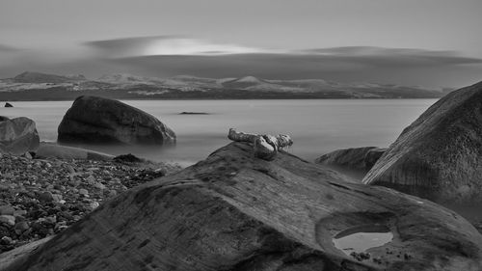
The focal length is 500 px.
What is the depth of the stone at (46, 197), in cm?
877.0
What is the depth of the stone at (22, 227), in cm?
704.7
